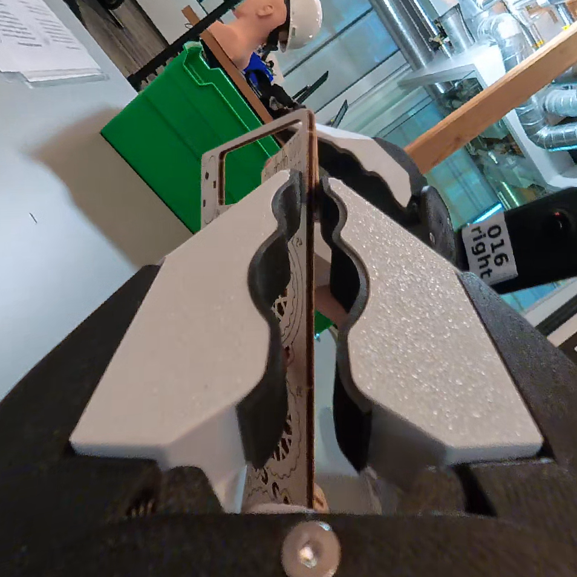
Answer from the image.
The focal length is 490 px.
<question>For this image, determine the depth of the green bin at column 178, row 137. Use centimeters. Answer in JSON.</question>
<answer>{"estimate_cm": 40.6}</answer>
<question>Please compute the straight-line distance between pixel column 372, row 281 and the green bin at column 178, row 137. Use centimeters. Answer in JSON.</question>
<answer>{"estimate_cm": 35.6}</answer>
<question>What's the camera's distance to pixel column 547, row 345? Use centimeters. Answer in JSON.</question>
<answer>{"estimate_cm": 7.9}</answer>
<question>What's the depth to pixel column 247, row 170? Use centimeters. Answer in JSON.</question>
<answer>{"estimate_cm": 41.9}</answer>
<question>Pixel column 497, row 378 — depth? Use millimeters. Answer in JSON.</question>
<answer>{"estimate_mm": 74}</answer>
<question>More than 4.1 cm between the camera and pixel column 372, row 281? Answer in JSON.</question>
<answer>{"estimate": true}</answer>
